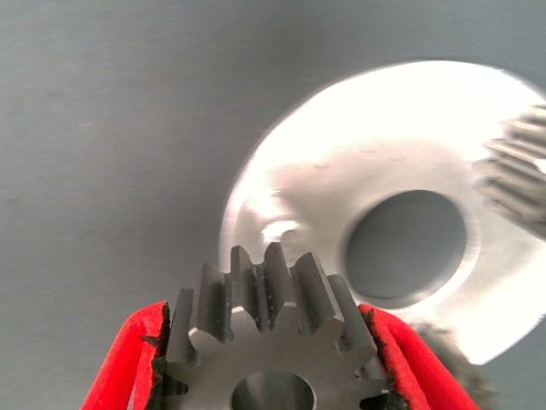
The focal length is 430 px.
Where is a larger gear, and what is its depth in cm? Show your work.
Location: (273, 364)
Endpoints: (167, 358), (376, 358)
Apparent size = 376 - 167 = 209 px
True size ≈ 3.6 cm
Distance = focal length · true size / apparent size = 430 · 3.6 / 209 = 7.4 cm
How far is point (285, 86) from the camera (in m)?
0.147
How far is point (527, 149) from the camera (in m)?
0.140
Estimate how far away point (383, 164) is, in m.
0.153
